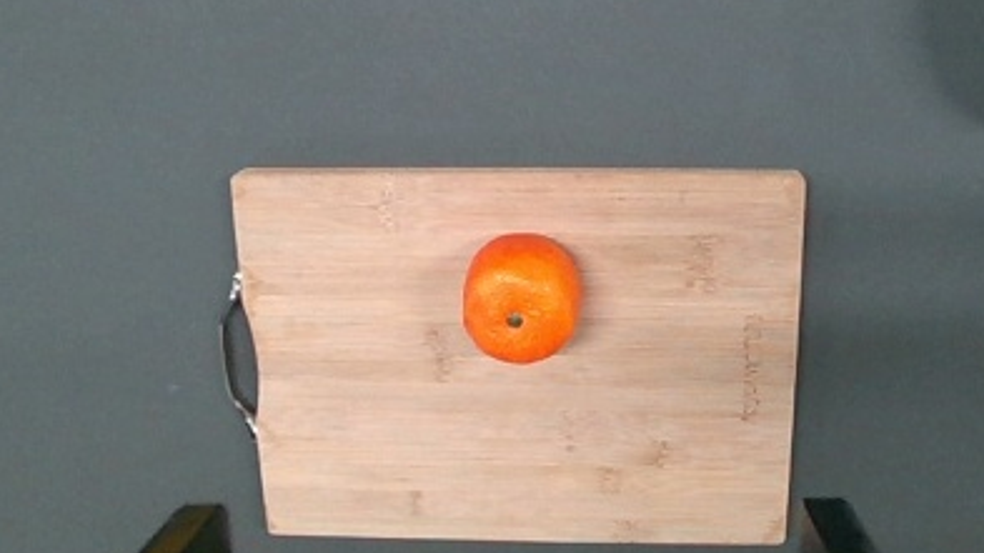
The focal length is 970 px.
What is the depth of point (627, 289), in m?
0.57
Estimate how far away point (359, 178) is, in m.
0.56
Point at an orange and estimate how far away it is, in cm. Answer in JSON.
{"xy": [519, 289], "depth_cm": 51.6}
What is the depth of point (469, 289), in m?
0.52
